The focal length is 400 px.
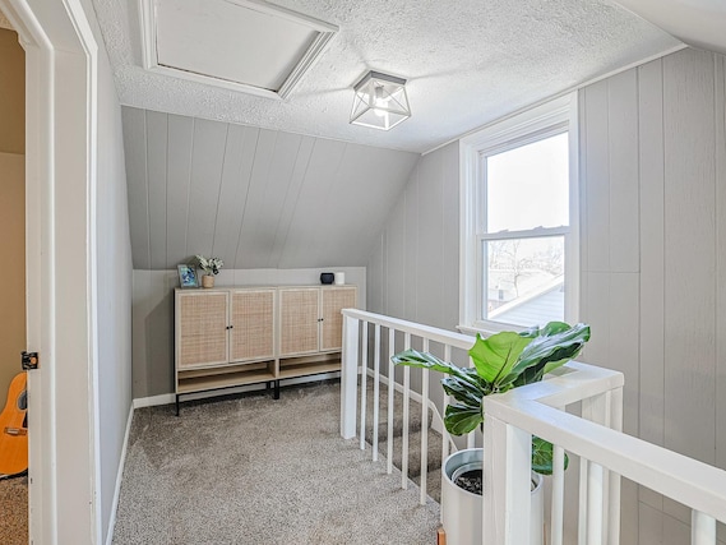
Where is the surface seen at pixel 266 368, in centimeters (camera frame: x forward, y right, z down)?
(380, -92, 91)

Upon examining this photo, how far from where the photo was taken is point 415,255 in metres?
3.53

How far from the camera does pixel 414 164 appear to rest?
349cm

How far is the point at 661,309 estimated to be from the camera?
1.78m

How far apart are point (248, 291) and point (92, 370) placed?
2.09 m

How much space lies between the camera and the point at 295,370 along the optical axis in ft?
12.3

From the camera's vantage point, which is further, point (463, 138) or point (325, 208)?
point (325, 208)

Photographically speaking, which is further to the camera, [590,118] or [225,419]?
[225,419]

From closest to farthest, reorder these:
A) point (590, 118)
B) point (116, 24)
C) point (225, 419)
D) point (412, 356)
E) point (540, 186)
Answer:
point (412, 356), point (116, 24), point (590, 118), point (540, 186), point (225, 419)

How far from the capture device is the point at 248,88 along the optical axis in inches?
86.7

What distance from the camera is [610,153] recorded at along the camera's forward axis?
1.98 meters

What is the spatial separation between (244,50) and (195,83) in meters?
0.50

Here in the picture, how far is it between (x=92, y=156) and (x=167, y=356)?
252 cm

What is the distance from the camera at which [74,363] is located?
1.33 m

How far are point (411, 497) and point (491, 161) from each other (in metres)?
2.26

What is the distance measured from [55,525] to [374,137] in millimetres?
2737

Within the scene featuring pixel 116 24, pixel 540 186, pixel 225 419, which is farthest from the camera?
pixel 225 419

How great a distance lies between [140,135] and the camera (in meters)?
2.64

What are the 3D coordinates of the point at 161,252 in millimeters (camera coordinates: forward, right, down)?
(3371, -1679, -171)

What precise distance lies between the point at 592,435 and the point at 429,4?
1.50 metres

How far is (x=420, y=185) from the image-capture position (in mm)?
3460

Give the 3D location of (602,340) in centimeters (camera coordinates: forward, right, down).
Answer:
(202, 126, 35)

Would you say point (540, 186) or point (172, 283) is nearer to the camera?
point (540, 186)
